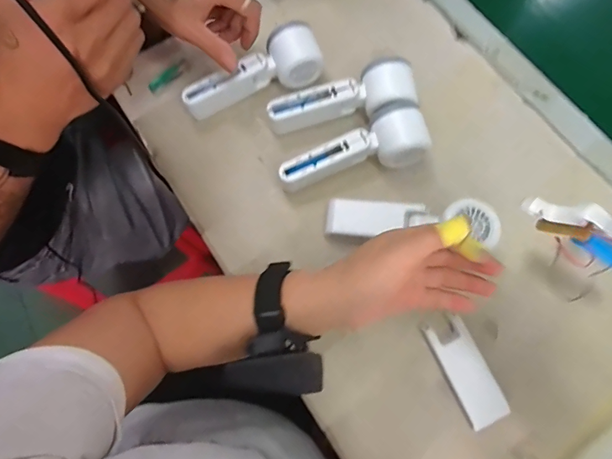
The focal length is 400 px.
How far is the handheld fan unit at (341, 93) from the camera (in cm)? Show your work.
Endpoints: (268, 117), (414, 78)
Physical span ≈ 17.0 cm
Apparent span = sqrt((414 - 268)^2 + (117 - 78)^2) = 151 px
Depth = focal length * physical span / apparent span = 400 * 17.0 / 151 = 45.0 cm
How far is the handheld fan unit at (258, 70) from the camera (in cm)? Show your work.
Endpoints: (183, 102), (318, 44)
Physical span ≈ 16.9 cm
Apparent span = sqrt((318 - 183)^2 + (102 - 44)^2) = 147 px
Depth = focal length * physical span / apparent span = 400 * 16.9 / 147 = 46.0 cm
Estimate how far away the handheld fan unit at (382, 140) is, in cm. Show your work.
Endpoints: (279, 178), (427, 129)
Physical span ≈ 17.0 cm
Apparent span = sqrt((427 - 279)^2 + (178 - 129)^2) = 156 px
Depth = focal length * physical span / apparent span = 400 * 17.0 / 156 = 43.6 cm
